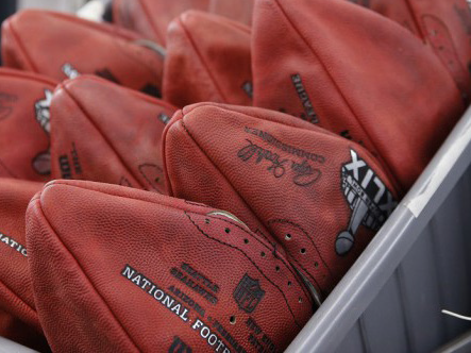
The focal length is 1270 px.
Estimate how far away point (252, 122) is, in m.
1.028
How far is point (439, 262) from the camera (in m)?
1.050
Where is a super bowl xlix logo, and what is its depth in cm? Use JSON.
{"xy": [363, 201], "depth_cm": 104.3}
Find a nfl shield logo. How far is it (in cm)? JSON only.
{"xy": [248, 293], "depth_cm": 96.6}
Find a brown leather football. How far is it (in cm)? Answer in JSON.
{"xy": [281, 182], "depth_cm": 101.3}
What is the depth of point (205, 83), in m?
1.165
